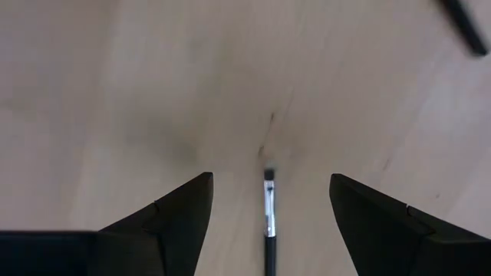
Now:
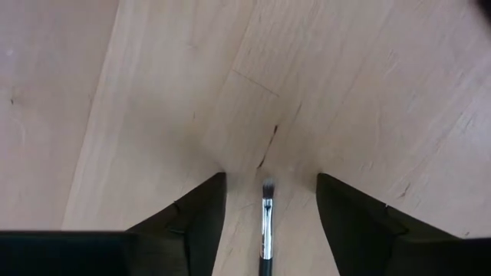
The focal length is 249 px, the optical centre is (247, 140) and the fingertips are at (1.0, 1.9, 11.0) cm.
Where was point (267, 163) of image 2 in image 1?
[267, 148]
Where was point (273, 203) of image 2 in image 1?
[275, 185]
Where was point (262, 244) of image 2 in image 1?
[266, 223]
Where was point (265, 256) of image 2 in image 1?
[269, 234]
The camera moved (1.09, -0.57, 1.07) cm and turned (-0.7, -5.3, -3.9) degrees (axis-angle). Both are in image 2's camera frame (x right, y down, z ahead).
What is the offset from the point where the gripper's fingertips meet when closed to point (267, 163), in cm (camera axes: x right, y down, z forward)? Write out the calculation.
In image 1: (267, 148)
Lens distortion: small
Without the rotation = (267, 148) rotated by (0.7, 5.3, 3.9) degrees = (290, 147)
Parallax in x = 290 - 267 = 23 px
Pixels from centre = 290 - 247 = 43 px
Depth = (focal length · move right - pixels from centre · move ahead) / parallax = (249 · 1.09 - 43 · 1.07) / 23 = (271.41 - 46.01) / 23 = 225.4 / 23 = 9.8 cm
Right of the camera = (x - centre x) · depth / focal length = (267 - 247) · 9.8 / 249 = 0.8 cm
Down from the camera = (y - centre y) · depth / focal length = (163 - 140) · 9.8 / 249 = 0.9 cm
From the fingertips = (right, down, depth) - fingertips = (0.8, 0.9, 9.8) - (1.0, 1.9, 11.0) = (-0.2, -1.0, -1.2) cm
Between the fingers? maybe
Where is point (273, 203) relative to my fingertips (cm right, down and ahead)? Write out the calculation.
In image 1: (275, 185)
Lens distortion: small
Without the rotation = (275, 185) rotated by (0.7, 5.3, 3.9) degrees = (295, 185)
Parallax in x = 295 - 273 = 22 px
Pixels from centre = 295 - 247 = 48 px
Depth = (focal length · move right - pixels from centre · move ahead) / parallax = (249 · 1.09 - 48 · 1.07) / 22 = (271.41 - 51.36) / 22 = 220.05 / 22 = 10.0 cm
Right of the camera = (x - centre x) · depth / focal length = (273 - 247) · 10.0 / 249 = 1.0 cm
Down from the camera = (y - centre y) · depth / focal length = (203 - 140) · 10.0 / 249 = 2.5 cm
From the fingertips = (right, down, depth) - fingertips = (1.0, 2.5, 10.0) - (1.0, 1.9, 11.0) = (0.0, 0.6, -1.0) cm
Between the fingers? yes
